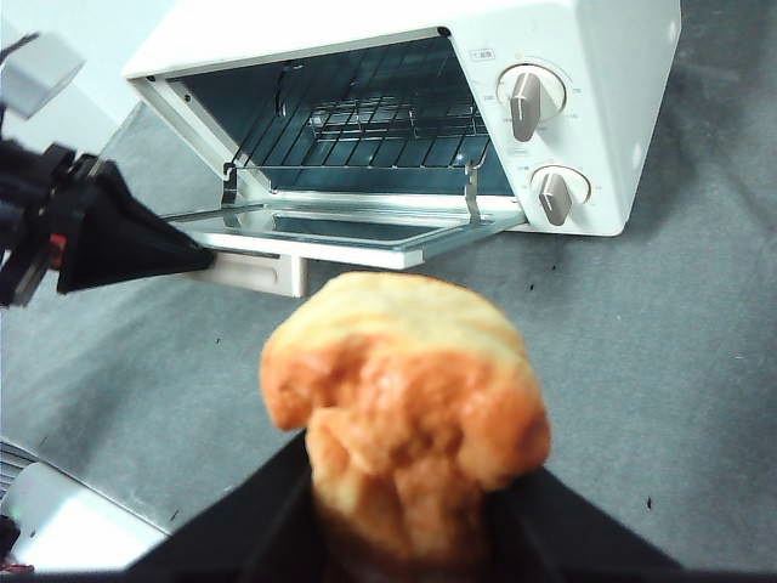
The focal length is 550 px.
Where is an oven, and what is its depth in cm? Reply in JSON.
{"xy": [571, 73], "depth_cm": 26.7}
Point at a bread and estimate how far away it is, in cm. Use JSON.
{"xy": [407, 401], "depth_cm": 7.7}
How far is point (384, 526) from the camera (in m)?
0.079
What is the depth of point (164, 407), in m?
0.507
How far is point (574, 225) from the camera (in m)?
0.370
